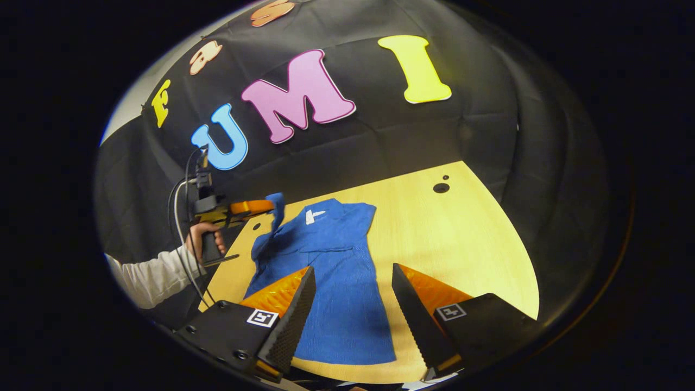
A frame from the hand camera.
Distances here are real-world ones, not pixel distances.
The distance of the spot at pixel 314,201 from the spot at pixel 327,264 is about 16.0 inches.
As the crow flies, the spot at pixel 384,72 to the spot at pixel 245,183 is 32.0 inches.
Measured in 3D, the distance from the spot at pixel 405,254 to the spot at pixel 322,152 is 19.2 inches.
Along the camera's viewing axis, the spot at pixel 405,254 is 15.2 inches out.
